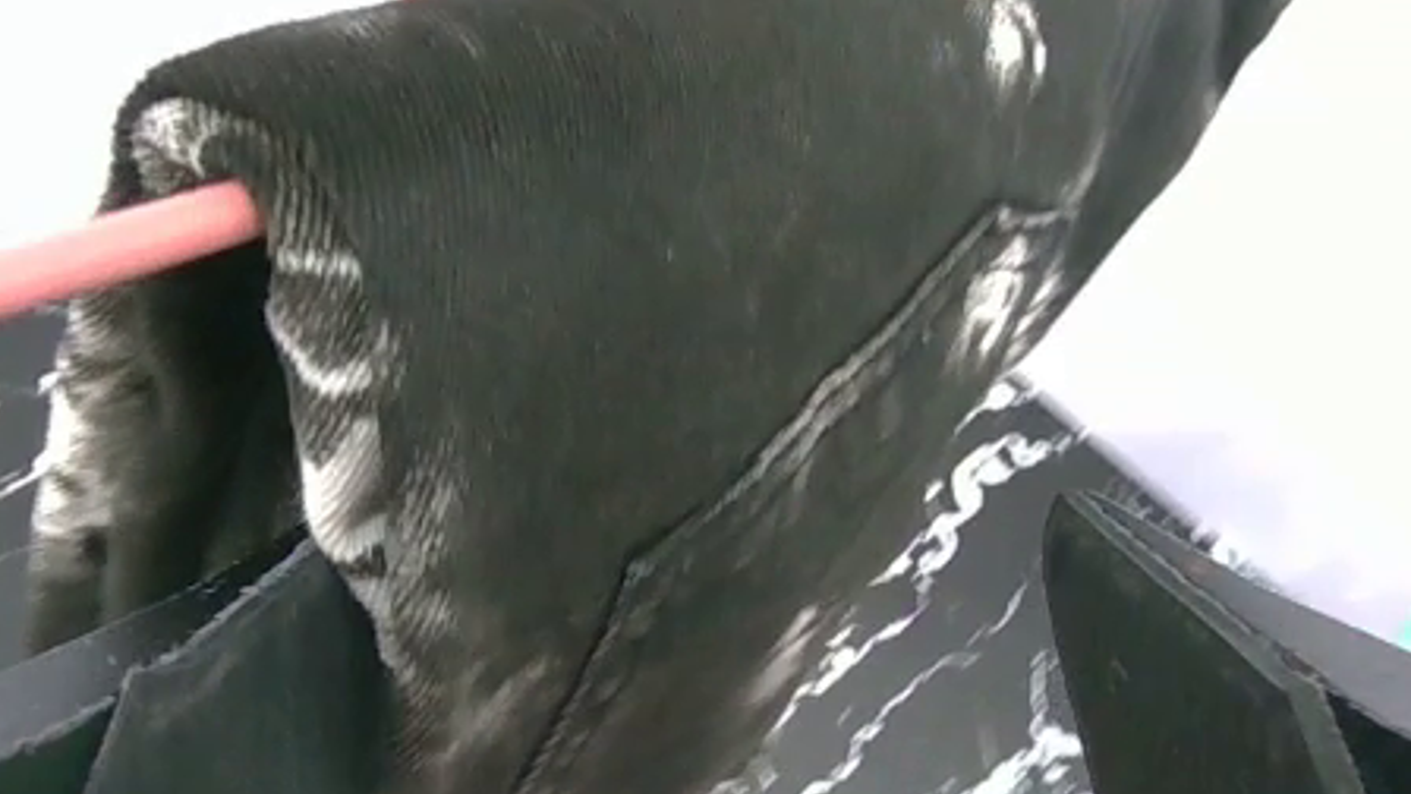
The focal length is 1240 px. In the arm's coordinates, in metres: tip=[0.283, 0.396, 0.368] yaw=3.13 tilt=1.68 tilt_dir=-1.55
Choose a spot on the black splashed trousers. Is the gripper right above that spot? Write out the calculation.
Black splashed trousers: at (725, 225)
Spot straight below the gripper: (722, 523)
Gap right in the image ≈ -0.011 m
Gap up in the image ≈ 0.004 m
Image right, in the arm's axes = (cos(yaw), sin(yaw)) = (cos(3.13), sin(3.13)) = (-1.000, 0.012)
Image up, in the arm's axes = (-sin(yaw), cos(yaw)) = (-0.012, -1.000)
Move = gap right · image right + gap up · image up = -0.011 · (-1.000, 0.012) + 0.004 · (-0.012, -1.000) = (0.011, -0.004) m
New position = tip + move = (0.283, 0.396) + (0.011, -0.004) = (0.294, 0.392) m
Distance to move = √(0.011² + (-0.004)²) = 0.012 m
Lined up (within 0.02 m)? 0.012 < 0.02, so yes
